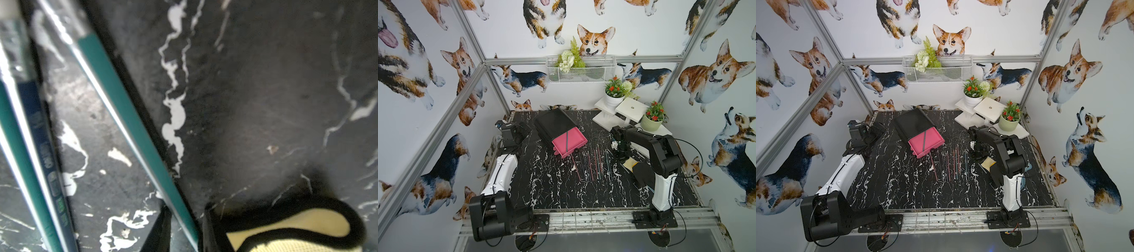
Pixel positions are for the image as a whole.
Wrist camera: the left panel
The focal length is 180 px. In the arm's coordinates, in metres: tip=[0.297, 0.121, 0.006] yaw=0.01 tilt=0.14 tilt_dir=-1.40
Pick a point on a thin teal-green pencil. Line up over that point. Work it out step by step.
Thin teal-green pencil: at (110, 89)
Going straight down, the gripper lands at: (189, 220)
Error right in the image ≈ -0.023 m
Error up in the image ≈ 0.074 m
Image right, in the arm's axes = (cos(yaw), sin(yaw)) = (cos(0.01), sin(0.01)) = (1.000, 0.010)
Image up, in the arm's axes = (-sin(yaw), cos(yaw)) = (-0.010, 1.000)
Move = error right × image right + error up × image up = -0.023 × (1.000, 0.010) + 0.074 × (-0.010, 1.000) = (-0.024, 0.074) m
New position = tip + move = (0.297, 0.121) + (-0.024, 0.074) = (0.273, 0.195) m
Length of the move = √((-0.024)² + 0.074²) = 0.078 m
Lined up to begin with (within 0.02 m)? 0.078 ≥ 0.02, so no
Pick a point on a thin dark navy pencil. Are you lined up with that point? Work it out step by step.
Thin dark navy pencil: at (38, 134)
Going straight down, the gripper lands at: (189, 220)
Error right in the image ≈ -0.051 m
Error up in the image ≈ 0.059 m
Image right, in the arm's axes = (cos(yaw), sin(yaw)) = (cos(0.01), sin(0.01)) = (1.000, 0.010)
Image up, in the arm's axes = (-sin(yaw), cos(yaw)) = (-0.010, 1.000)
Move = error right × image right + error up × image up = -0.051 × (1.000, 0.010) + 0.059 × (-0.010, 1.000) = (-0.052, 0.058) m
New position = tip + move = (0.297, 0.121) + (-0.052, 0.058) = (0.245, 0.179) m
Length of the move = √((-0.052)² + 0.058²) = 0.078 m
Lined up (within 0.02 m)? 0.078 ≥ 0.02, so no
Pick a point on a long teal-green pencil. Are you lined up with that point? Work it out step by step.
Long teal-green pencil: at (3, 112)
Going straight down, the gripper lands at: (189, 220)
Error right in the image ≈ -0.057 m
Error up in the image ≈ 0.067 m
Image right, in the arm's axes = (cos(yaw), sin(yaw)) = (cos(0.01), sin(0.01)) = (1.000, 0.010)
Image up, in the arm's axes = (-sin(yaw), cos(yaw)) = (-0.010, 1.000)
Move = error right × image right + error up × image up = -0.057 × (1.000, 0.010) + 0.067 × (-0.010, 1.000) = (-0.058, 0.066) m
New position = tip + move = (0.297, 0.121) + (-0.058, 0.066) = (0.239, 0.187) m
Length of the move = √((-0.058)² + 0.066²) = 0.088 m
Lined up (within 0.02 m)? 0.088 ≥ 0.02, so no
